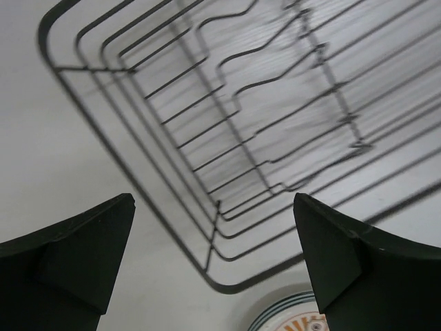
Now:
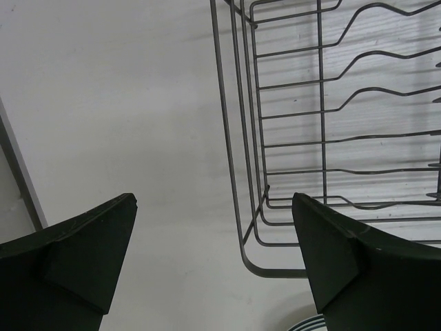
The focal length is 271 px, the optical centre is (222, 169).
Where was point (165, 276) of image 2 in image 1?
[119, 308]
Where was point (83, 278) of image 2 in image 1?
on the gripper
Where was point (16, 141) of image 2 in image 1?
out of view
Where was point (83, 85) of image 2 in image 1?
out of view
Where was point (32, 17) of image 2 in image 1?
out of view
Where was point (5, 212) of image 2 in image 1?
out of view
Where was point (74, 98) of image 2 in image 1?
out of view
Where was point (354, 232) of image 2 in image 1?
on the gripper
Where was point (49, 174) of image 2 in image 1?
out of view
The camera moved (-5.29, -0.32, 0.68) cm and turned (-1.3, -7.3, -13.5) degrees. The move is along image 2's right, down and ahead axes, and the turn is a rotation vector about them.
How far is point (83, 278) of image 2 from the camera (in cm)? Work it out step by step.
In image 1: it moves with the camera, so can't triangulate
Depth by eye ≈ 9.8 cm
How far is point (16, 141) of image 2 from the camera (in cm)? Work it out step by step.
In image 1: out of view, so can't triangulate
Depth by eye ≈ 36.3 cm
